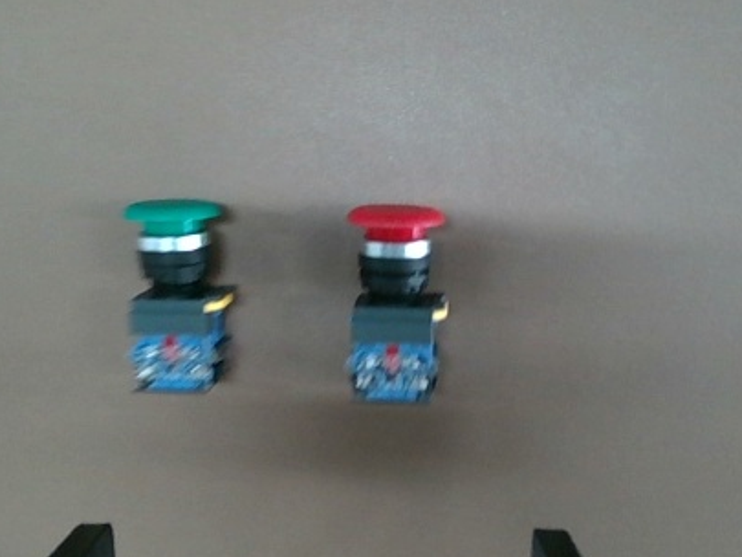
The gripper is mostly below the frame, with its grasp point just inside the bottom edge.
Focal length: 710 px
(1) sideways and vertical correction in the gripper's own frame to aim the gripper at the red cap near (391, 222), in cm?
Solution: The gripper should go 2 cm right and 7 cm up.
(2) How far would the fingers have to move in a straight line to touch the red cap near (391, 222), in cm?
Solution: Roughly 14 cm.
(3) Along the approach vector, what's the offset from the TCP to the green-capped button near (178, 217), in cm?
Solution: 13 cm in the pointing direction.
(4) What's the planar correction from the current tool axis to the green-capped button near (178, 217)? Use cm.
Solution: It's 7 cm left and 7 cm up.
